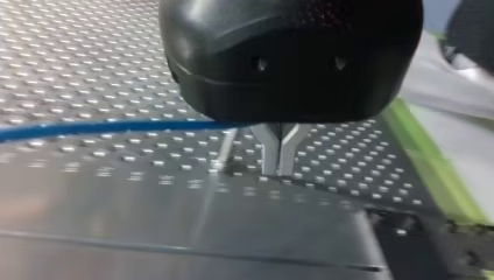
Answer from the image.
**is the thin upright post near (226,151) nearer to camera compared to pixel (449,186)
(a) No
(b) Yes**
(b) Yes

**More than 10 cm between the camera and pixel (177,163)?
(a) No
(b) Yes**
(b) Yes

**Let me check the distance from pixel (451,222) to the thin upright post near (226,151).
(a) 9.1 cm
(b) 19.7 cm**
(b) 19.7 cm

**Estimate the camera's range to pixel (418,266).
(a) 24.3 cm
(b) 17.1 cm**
(a) 24.3 cm

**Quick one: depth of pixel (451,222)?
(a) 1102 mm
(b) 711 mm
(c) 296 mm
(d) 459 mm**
(c) 296 mm

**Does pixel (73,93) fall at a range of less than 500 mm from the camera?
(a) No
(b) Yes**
(b) Yes

